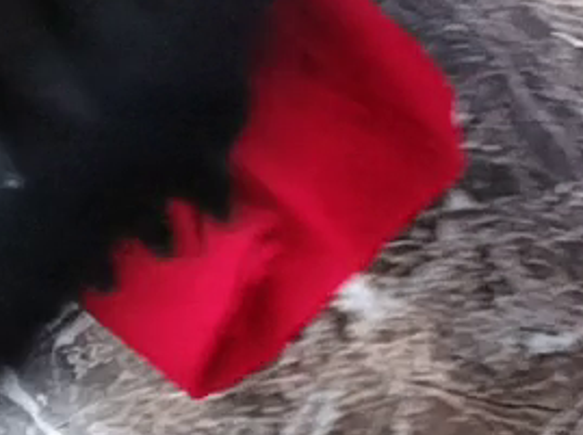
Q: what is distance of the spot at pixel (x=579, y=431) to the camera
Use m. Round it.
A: Approx. 0.15 m.
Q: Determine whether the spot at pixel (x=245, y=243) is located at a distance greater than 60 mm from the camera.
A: Yes.
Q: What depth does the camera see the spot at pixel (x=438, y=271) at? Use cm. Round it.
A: Approx. 16 cm.
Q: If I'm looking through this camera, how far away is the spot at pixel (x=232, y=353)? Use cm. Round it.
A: Approx. 14 cm.
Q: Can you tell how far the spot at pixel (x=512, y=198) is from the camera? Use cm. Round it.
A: Approx. 16 cm.
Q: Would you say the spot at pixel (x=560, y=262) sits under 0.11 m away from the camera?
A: No.
